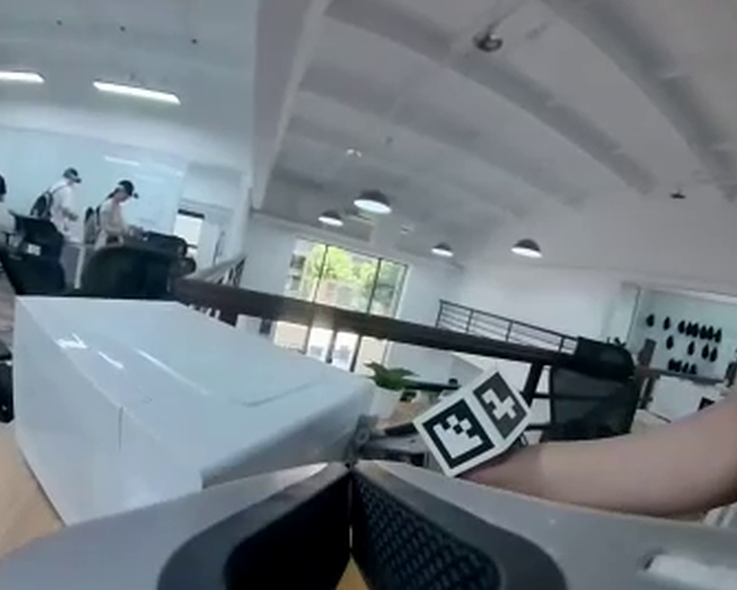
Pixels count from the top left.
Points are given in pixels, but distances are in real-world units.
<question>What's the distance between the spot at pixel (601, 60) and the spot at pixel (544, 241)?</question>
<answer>383 cm.</answer>
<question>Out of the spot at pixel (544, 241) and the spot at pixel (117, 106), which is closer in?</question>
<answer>The spot at pixel (117, 106).</answer>
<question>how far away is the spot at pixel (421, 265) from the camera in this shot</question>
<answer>671 cm.</answer>
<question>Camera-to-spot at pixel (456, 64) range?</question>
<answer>311 cm.</answer>
